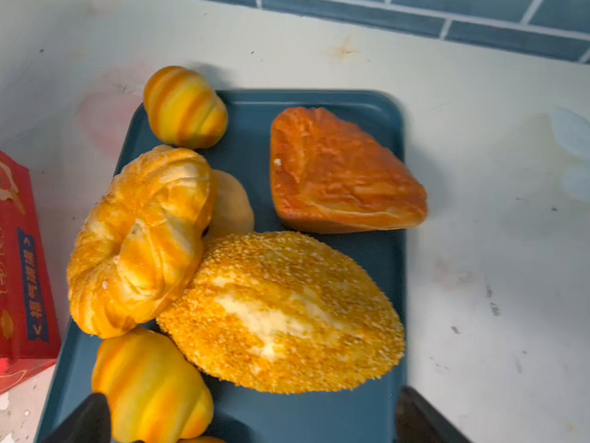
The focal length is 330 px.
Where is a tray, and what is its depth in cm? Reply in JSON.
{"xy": [315, 442], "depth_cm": 23.5}
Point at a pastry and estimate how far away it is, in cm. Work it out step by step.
Position in the image: (344, 186)
Opposite edges: (270, 170), (408, 170)
Size in pixels = 408 - 270 = 138 px
True size ~ 10.7 cm
Distance = focal length * true size / size in pixels = 330 * 10.7 / 138 = 25.6 cm
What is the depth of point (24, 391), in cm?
29.2
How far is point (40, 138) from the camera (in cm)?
39.0
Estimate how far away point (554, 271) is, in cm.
25.0
